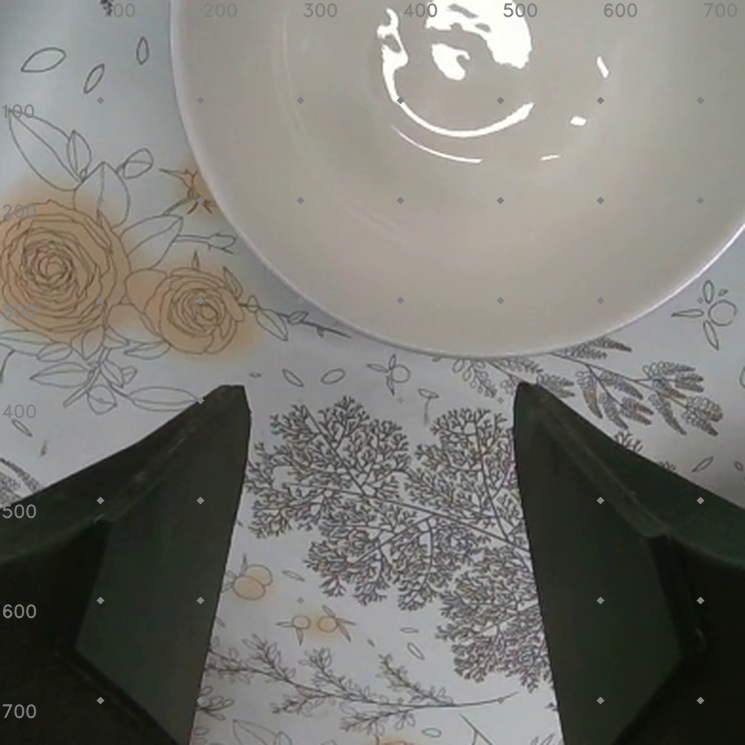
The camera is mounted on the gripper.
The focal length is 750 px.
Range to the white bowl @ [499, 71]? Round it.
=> about 8 in
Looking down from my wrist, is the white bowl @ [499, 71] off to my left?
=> no
